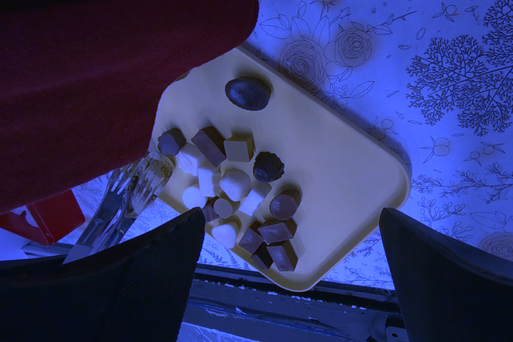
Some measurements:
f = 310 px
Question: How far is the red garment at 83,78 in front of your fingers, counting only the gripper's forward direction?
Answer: about 0.020 m

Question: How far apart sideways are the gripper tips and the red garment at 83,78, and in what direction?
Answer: left: 0.079 m

